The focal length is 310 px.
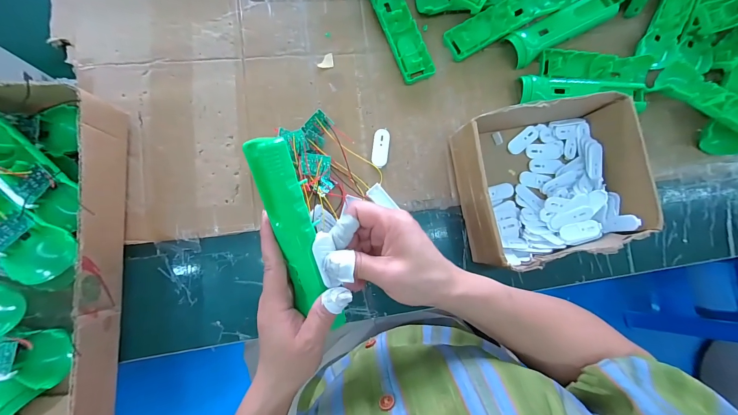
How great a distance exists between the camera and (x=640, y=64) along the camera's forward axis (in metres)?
0.433

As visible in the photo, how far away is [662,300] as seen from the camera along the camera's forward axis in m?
1.145

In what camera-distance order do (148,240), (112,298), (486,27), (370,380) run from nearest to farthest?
(370,380) < (112,298) < (148,240) < (486,27)

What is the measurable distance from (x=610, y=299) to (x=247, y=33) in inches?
63.42

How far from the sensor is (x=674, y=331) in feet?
3.904

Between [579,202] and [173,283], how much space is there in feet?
1.647

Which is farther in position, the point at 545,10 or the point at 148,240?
the point at 545,10

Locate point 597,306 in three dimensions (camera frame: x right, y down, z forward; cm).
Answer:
(98.1, 42.6, 133.1)

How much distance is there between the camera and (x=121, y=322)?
1.139 ft

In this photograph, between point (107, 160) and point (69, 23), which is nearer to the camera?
point (107, 160)

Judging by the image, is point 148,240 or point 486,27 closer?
point 148,240

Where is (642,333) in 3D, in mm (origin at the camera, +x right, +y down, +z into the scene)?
(1131, 519, 1284)

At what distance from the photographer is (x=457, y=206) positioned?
0.408 meters

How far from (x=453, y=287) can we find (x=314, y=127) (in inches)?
9.98

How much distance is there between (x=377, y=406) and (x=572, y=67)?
18.86 inches

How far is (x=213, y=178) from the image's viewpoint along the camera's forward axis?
37.6 centimetres

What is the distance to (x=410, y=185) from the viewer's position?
1.317ft

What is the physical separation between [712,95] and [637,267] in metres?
0.247

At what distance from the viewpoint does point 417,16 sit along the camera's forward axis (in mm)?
432

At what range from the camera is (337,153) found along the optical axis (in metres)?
0.382

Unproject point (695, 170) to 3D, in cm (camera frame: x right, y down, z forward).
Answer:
(46.8, -5.3, 44.5)

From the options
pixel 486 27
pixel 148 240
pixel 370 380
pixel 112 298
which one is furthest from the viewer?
pixel 486 27

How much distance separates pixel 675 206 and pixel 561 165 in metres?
0.185
